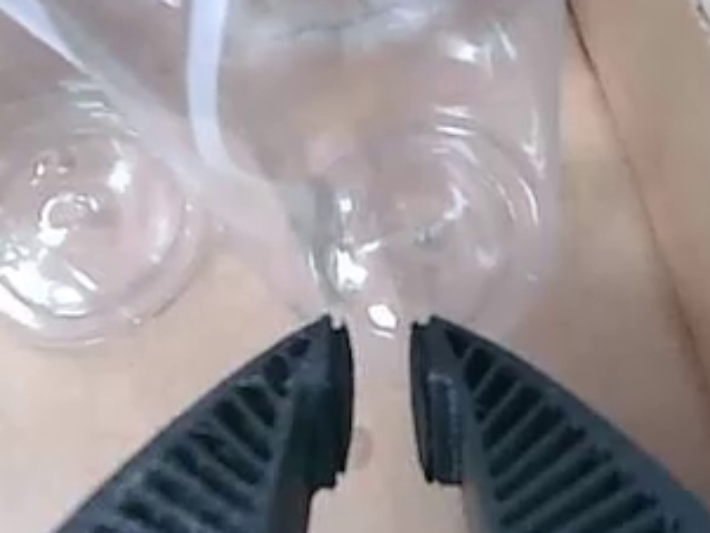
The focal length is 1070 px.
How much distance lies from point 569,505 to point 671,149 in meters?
0.060

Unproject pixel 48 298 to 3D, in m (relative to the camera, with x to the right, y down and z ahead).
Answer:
(-0.047, 0.005, 0.171)

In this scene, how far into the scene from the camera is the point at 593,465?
4.14 inches

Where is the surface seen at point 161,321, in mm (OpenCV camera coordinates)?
(-29, 8, 167)

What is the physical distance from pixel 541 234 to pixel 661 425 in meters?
0.033

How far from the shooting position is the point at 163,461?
106 mm

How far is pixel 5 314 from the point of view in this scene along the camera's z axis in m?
0.172

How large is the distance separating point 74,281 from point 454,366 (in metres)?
0.076

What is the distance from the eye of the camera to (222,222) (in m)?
0.170

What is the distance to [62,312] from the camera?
17.0 centimetres

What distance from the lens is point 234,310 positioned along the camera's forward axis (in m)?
0.166

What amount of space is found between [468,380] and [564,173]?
5.6 cm

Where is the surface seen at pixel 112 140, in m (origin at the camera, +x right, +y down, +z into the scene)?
(-0.039, -0.021, 0.178)

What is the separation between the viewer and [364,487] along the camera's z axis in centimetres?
15.4

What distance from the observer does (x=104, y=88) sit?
17.8cm

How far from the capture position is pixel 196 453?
0.108 m

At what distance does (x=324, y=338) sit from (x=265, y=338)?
0.126ft
